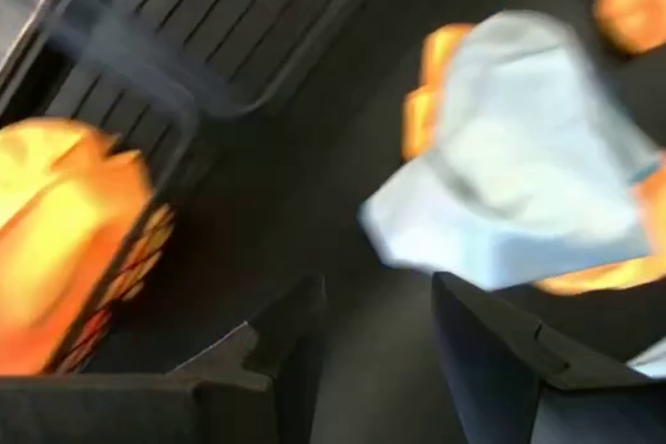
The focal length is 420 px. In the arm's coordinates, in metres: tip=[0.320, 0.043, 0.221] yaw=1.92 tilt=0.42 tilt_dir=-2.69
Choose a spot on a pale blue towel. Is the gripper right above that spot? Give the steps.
Pale blue towel: pixel (526, 174)
Going straight down, the gripper lands at: (368, 260)
Offset right in the picture ≈ 0.093 m
Offset up in the picture ≈ 0.053 m
Picture right, in the arm's axes = (cos(yaw), sin(yaw)) = (cos(1.92), sin(1.92)) = (-0.342, 0.940)
Picture up, in the arm's axes = (-sin(yaw), cos(yaw)) = (-0.940, -0.342)
Move = offset right · picture right + offset up · picture up = 0.093 · (-0.342, 0.940) + 0.053 · (-0.940, -0.342) = (-0.082, 0.069) m
New position = tip + move = (0.320, 0.043) + (-0.082, 0.069) = (0.238, 0.112) m
Length of the move = √((-0.082)² + 0.069²) = 0.107 m
Lined up (within 0.02 m)? 0.107 ≥ 0.02, so no
